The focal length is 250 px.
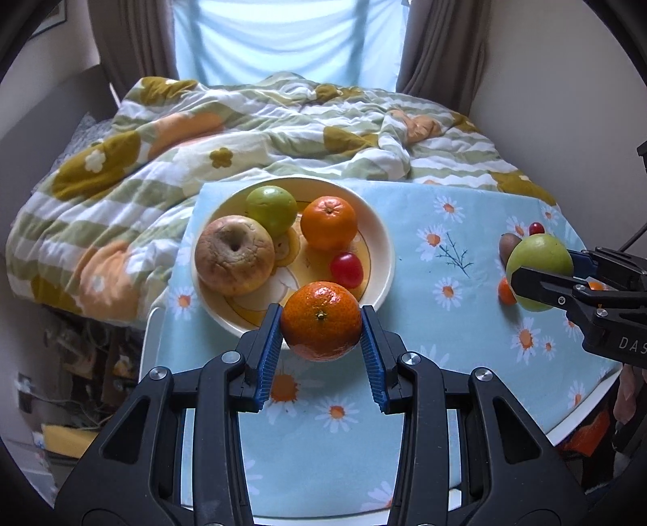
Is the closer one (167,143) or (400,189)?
(400,189)

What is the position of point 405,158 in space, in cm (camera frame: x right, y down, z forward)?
(23.5, -24.9, 64.1)

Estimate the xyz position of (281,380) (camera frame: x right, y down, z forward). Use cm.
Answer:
(-3.5, 11.6, 19.3)

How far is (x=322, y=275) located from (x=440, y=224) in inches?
7.24

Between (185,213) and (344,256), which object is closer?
(344,256)

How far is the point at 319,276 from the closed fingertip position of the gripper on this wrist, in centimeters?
11.8

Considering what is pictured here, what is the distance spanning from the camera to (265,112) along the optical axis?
77.1 cm

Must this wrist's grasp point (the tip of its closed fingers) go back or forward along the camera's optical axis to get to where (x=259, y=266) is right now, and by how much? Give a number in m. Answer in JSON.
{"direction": "forward", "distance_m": 0.067}

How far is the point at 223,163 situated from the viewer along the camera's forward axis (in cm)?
61.5

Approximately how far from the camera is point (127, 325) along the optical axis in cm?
46.1

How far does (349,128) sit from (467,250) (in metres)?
0.66

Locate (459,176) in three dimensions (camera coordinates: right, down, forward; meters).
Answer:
(0.421, -0.216, 0.659)

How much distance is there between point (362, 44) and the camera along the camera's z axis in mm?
1064

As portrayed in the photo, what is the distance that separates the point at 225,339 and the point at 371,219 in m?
0.19

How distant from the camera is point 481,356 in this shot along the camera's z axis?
20.7 centimetres

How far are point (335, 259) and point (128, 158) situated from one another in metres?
0.73

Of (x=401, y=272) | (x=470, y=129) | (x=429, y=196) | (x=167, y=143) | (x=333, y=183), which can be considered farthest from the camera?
(x=470, y=129)

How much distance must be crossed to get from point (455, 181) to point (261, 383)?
73.6 centimetres

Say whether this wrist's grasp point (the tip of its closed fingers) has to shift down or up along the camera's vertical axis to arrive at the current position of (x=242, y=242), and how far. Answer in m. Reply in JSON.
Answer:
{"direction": "up", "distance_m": 0.039}

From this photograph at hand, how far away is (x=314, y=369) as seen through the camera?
0.660 feet

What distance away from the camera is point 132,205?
1.671ft

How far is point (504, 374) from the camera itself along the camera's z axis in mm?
192

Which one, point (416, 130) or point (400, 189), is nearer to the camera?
point (400, 189)

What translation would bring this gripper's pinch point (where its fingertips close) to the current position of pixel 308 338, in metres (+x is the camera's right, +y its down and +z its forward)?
(-0.005, 0.001, -0.037)

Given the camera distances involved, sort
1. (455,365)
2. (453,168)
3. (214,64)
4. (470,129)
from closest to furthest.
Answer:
(455,365), (453,168), (470,129), (214,64)

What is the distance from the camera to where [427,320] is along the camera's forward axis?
0.764ft

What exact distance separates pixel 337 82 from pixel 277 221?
4.575 ft
